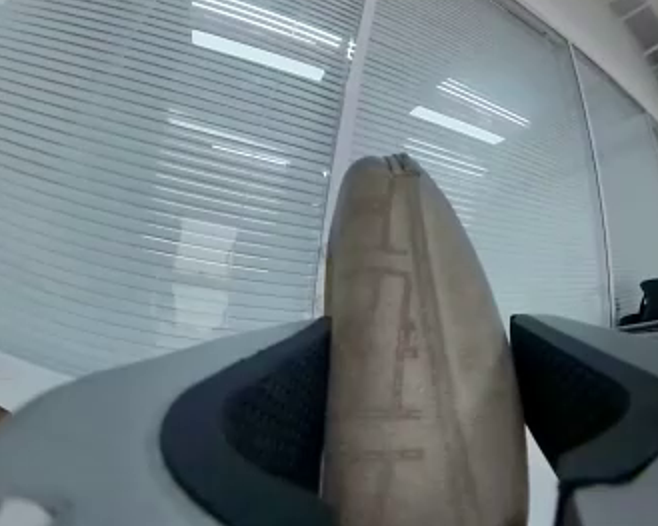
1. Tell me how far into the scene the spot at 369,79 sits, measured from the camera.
64.8 cm.
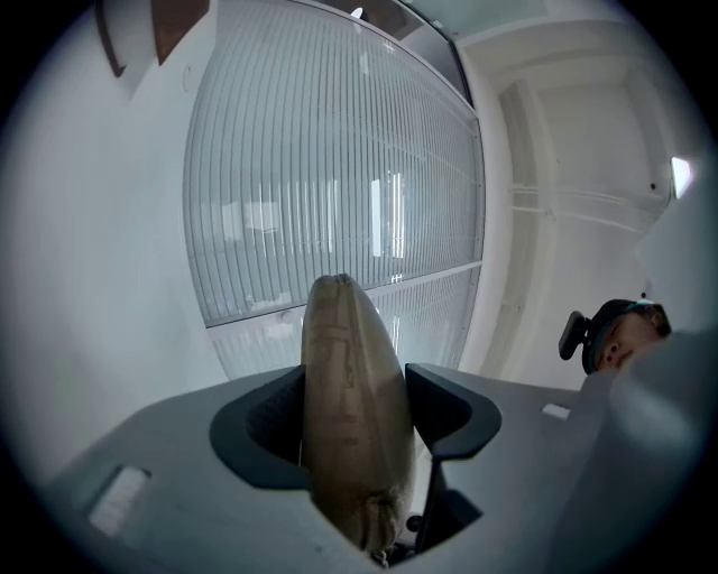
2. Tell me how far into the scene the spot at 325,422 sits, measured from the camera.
6.6 cm.
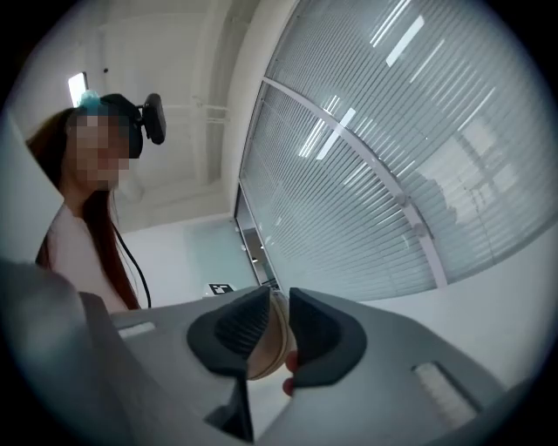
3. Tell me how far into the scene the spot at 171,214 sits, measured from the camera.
209.9 cm.
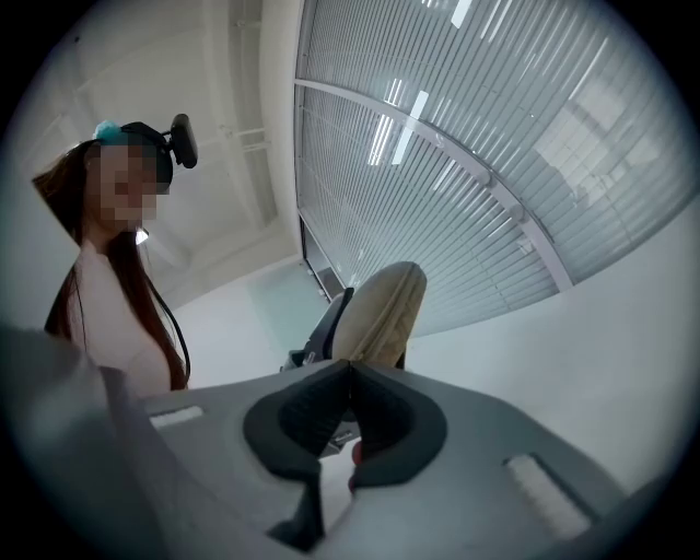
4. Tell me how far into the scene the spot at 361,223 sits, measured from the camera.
79.3 cm.
